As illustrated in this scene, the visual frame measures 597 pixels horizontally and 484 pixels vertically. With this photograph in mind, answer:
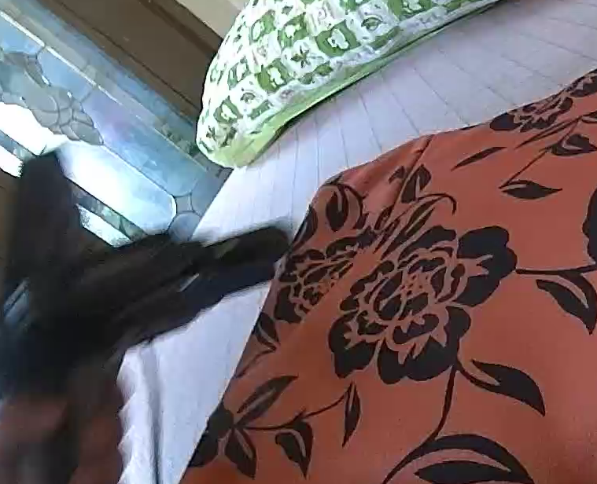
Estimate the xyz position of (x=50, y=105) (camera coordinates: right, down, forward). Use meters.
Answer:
(-0.549, -0.327, 0.939)

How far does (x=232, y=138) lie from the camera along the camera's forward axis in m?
0.61

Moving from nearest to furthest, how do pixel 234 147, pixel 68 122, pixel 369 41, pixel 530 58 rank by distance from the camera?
1. pixel 530 58
2. pixel 369 41
3. pixel 234 147
4. pixel 68 122

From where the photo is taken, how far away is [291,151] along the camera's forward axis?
585mm

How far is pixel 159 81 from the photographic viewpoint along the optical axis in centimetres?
103.2

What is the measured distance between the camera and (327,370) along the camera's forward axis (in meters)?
0.18

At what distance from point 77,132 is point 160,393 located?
76.2 centimetres

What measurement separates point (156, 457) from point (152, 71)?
89.5 centimetres

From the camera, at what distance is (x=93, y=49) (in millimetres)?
947

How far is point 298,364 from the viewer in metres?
0.19

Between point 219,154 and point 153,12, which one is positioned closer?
point 219,154

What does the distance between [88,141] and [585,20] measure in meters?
0.95

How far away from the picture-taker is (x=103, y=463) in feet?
0.54

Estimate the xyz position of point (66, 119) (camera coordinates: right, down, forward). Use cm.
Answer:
(-51.4, -29.4, 96.0)

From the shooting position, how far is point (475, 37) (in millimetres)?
423

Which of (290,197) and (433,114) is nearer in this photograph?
(433,114)

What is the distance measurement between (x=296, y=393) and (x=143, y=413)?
315 millimetres

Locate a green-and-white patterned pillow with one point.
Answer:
(365, 0)
